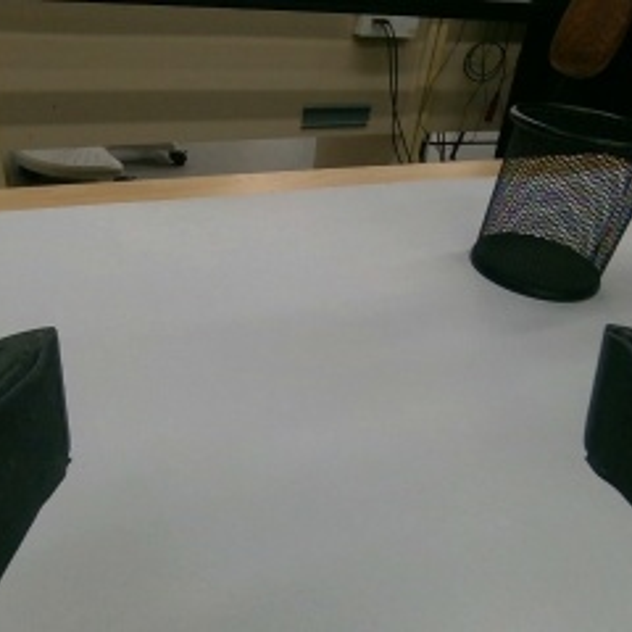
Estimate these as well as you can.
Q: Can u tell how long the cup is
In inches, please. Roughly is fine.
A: 5 inches.
